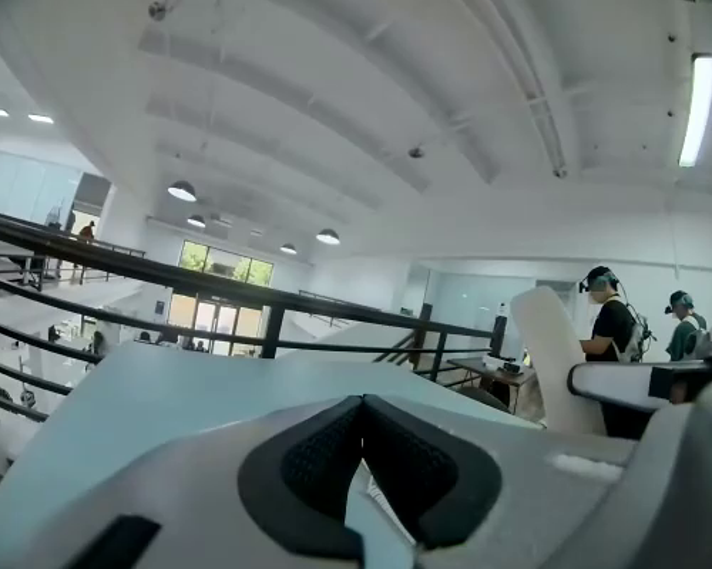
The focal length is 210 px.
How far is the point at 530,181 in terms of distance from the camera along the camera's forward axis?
9.354ft

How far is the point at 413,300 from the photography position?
5510 millimetres

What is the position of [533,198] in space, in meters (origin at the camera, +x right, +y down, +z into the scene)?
(2.840, -1.400, 2.710)

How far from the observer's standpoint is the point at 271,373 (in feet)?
2.38

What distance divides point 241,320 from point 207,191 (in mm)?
4528

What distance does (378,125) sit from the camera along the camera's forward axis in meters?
2.97

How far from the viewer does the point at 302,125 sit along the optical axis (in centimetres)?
323.2

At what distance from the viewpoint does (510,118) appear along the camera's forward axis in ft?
6.51

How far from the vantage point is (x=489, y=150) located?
269.3 centimetres

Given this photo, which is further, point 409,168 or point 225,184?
point 225,184

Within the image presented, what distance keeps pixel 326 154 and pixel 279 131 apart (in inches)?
39.49

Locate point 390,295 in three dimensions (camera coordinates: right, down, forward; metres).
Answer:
(0.838, 0.258, 5.106)

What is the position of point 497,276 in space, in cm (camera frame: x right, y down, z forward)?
(338.0, -19.0, 455.3)

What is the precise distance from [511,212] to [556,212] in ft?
2.32

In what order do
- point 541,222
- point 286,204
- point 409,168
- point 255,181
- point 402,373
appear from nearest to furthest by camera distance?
1. point 402,373
2. point 541,222
3. point 409,168
4. point 255,181
5. point 286,204

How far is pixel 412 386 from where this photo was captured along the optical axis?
844 millimetres

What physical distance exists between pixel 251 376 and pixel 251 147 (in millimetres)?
4647

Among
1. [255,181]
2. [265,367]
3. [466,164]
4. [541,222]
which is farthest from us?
[255,181]

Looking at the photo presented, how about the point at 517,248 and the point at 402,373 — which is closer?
the point at 402,373

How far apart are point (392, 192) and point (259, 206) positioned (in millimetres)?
3890

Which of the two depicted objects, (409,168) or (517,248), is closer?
(517,248)

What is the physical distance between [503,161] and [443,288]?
136.09 inches

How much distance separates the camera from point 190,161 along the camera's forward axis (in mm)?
3841
